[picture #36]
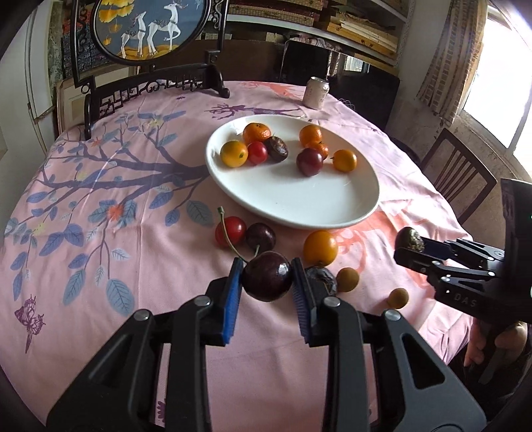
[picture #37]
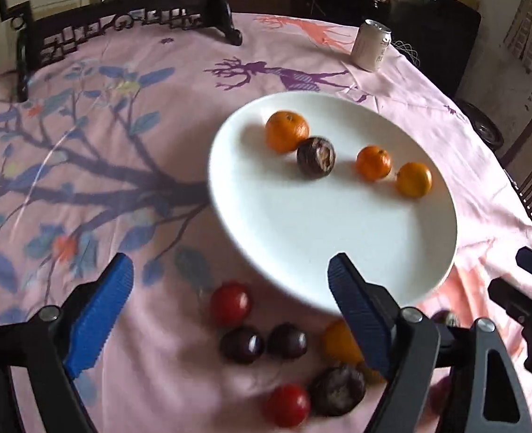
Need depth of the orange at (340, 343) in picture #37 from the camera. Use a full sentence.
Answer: The depth of the orange at (340, 343) in picture #37 is 7.0 in.
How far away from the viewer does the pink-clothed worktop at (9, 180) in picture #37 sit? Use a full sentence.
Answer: The distance from the camera to the pink-clothed worktop at (9, 180) in picture #37 comes out to 8.3 in.
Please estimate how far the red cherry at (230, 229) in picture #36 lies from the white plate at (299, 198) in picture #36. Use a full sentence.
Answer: The red cherry at (230, 229) in picture #36 and the white plate at (299, 198) in picture #36 sit about 4.1 in from each other.
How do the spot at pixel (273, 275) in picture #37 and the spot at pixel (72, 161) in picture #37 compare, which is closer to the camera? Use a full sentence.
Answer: Of the spot at pixel (273, 275) in picture #37 and the spot at pixel (72, 161) in picture #37, nearest the camera position is the spot at pixel (273, 275) in picture #37.
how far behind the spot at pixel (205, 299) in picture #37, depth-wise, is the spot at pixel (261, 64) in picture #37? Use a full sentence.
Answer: Measured from the camera, the spot at pixel (261, 64) in picture #37 sits behind the spot at pixel (205, 299) in picture #37 by 7.8 in.
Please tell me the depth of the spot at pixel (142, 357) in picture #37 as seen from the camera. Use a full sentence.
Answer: The spot at pixel (142, 357) in picture #37 appears at a camera distance of 6.6 in.
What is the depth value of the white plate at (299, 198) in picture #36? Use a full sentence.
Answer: The white plate at (299, 198) in picture #36 lies at roughly 10.1 in from the camera.
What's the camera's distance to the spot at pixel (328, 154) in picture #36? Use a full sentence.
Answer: Looking through the camera, the spot at pixel (328, 154) in picture #36 is about 13.4 in away.
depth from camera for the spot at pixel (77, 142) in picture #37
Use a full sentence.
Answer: The spot at pixel (77, 142) in picture #37 appears at a camera distance of 10.1 in.
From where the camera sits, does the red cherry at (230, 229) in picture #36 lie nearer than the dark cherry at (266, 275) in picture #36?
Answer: No.
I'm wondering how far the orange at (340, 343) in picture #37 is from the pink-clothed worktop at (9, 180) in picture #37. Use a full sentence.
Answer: A straight line from the pink-clothed worktop at (9, 180) in picture #37 to the orange at (340, 343) in picture #37 would be 13.3 in long.
